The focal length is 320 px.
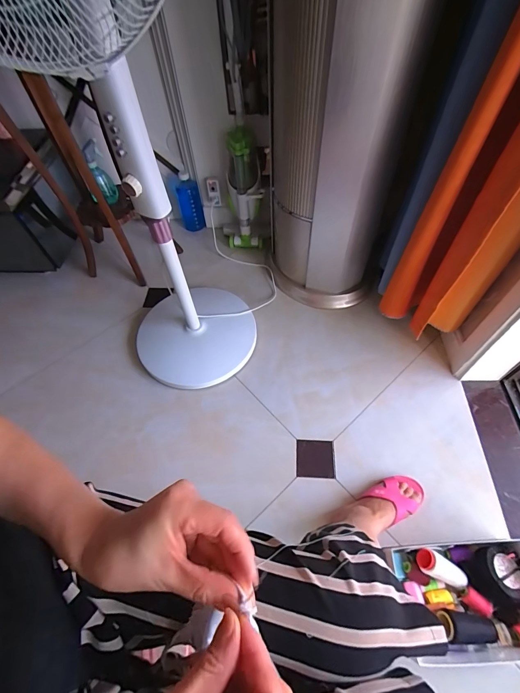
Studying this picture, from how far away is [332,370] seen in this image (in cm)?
101.0

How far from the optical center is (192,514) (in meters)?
0.23

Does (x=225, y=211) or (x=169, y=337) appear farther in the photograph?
(x=225, y=211)

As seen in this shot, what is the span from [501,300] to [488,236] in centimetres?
20.8

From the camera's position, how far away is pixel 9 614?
1.025 ft

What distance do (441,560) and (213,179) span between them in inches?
51.91

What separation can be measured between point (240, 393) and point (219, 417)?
0.297ft

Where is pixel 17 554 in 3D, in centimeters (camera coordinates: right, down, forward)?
(-25.9, 22.1, 34.3)

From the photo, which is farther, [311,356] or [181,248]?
[181,248]

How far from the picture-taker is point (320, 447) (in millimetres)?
887

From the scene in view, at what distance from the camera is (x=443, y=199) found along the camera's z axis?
0.69 meters

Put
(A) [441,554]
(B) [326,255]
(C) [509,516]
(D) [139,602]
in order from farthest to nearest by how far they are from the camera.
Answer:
(B) [326,255]
(C) [509,516]
(A) [441,554]
(D) [139,602]

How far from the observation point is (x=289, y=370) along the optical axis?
1002 millimetres

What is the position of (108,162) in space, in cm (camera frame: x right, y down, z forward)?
(-51.3, -62.1, 108.7)

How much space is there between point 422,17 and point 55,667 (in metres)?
1.07

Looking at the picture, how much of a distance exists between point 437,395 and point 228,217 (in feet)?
3.25

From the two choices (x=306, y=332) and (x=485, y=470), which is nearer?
(x=485, y=470)

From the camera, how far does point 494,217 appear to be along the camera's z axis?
620 mm

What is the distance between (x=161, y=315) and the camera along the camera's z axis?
110.8 cm

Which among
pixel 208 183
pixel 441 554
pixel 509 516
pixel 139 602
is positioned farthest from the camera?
pixel 208 183

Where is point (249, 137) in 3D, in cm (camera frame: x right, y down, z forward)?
(-3.4, -67.8, 104.2)

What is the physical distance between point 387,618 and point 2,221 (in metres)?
1.34

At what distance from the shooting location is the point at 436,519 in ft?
2.56
